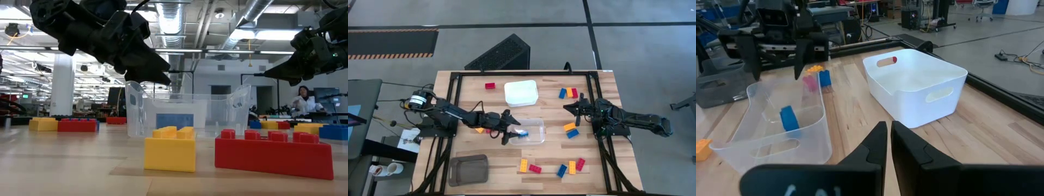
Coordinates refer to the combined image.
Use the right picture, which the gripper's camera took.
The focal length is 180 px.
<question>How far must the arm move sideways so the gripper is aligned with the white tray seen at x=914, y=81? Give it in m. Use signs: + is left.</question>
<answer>-0.100</answer>
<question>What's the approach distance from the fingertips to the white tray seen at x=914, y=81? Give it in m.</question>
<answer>0.348</answer>
